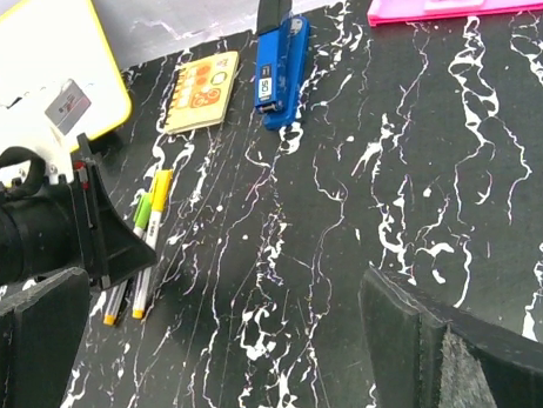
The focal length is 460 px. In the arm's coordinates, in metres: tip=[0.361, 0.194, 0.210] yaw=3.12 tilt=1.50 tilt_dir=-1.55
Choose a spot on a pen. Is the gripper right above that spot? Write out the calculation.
Pen: at (162, 179)
Where the gripper would land: (388, 403)
Offset right in the picture ≈ -0.187 m
Offset up in the picture ≈ 0.248 m
Picture right, in the arm's axes = (cos(yaw), sin(yaw)) = (cos(3.12), sin(3.12)) = (-1.000, 0.022)
Picture up, in the arm's axes = (-sin(yaw), cos(yaw)) = (-0.022, -1.000)
Move = offset right × picture right + offset up × picture up = -0.187 × (-1.000, 0.022) + 0.248 × (-0.022, -1.000) = (0.182, -0.252) m
New position = tip + move = (0.361, 0.194) + (0.182, -0.252) = (0.543, -0.058) m
Distance to move = √(0.182² + (-0.252)²) = 0.311 m
Lined up (within 0.02 m)? 0.311 ≥ 0.02, so no
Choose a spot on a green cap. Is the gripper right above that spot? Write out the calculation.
Green cap: at (145, 204)
Where the gripper would land: (388, 403)
Offset right in the picture ≈ -0.209 m
Offset up in the picture ≈ 0.225 m
Picture right, in the arm's axes = (cos(yaw), sin(yaw)) = (cos(3.12), sin(3.12)) = (-1.000, 0.022)
Picture up, in the arm's axes = (-sin(yaw), cos(yaw)) = (-0.022, -1.000)
Move = offset right × picture right + offset up × picture up = -0.209 × (-1.000, 0.022) + 0.225 × (-0.022, -1.000) = (0.204, -0.230) m
New position = tip + move = (0.361, 0.194) + (0.204, -0.230) = (0.565, -0.036) m
Distance to move = √(0.204² + (-0.230)²) = 0.307 m
Lined up (within 0.02 m)? 0.307 ≥ 0.02, so no
